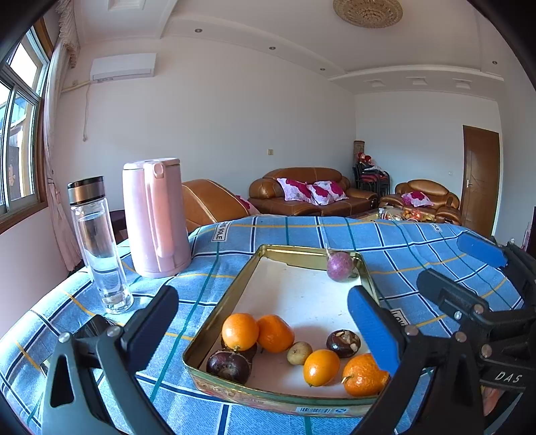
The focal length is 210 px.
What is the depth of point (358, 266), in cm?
34.2
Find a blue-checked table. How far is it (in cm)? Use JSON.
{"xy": [302, 231], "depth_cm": 47.0}
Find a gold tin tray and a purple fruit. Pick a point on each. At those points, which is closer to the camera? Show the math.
Gold tin tray: at (235, 288), depth ≈ 27.6 cm
Purple fruit: at (340, 266), depth ≈ 32.2 cm
Compare the depths: 27.6 < 32.2
Answer: gold tin tray
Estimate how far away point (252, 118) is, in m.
2.566
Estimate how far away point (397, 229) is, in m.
0.448
